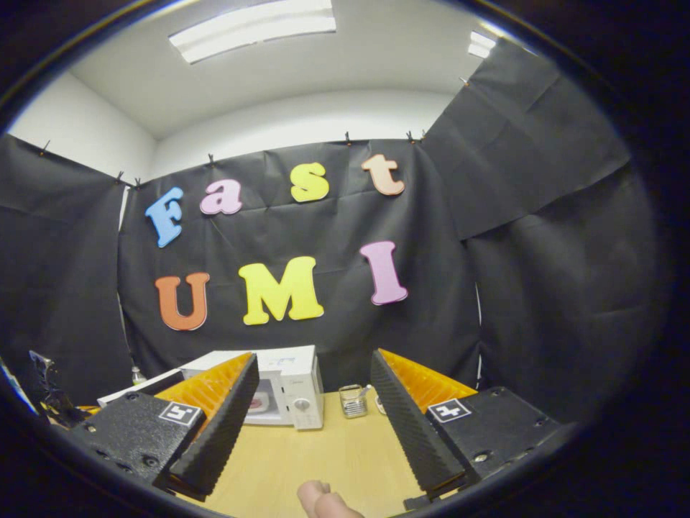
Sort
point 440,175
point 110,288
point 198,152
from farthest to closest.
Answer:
point 198,152, point 440,175, point 110,288

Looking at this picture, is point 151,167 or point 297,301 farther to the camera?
point 151,167

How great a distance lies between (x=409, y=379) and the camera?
0.111 metres

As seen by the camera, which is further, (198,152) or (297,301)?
(198,152)

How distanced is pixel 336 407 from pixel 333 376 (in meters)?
0.249

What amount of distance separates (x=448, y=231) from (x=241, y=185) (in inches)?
43.66

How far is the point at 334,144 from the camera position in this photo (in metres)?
1.201

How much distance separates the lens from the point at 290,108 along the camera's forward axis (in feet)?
5.164

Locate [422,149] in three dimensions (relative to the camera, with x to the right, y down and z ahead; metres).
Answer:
(0.514, -0.762, 1.230)

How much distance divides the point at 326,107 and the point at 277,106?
0.448 meters

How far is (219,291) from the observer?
2.983 feet

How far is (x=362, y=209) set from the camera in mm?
1082

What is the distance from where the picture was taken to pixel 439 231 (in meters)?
1.089

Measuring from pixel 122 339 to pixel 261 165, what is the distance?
127.0 cm

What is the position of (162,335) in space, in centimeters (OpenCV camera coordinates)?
(-81.4, 40.1, 74.5)

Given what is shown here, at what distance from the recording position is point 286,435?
1.517ft

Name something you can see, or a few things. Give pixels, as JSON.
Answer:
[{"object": "small clear glass container", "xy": [353, 401]}, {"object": "white plate", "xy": [259, 401]}]

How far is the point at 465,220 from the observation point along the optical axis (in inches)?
40.44
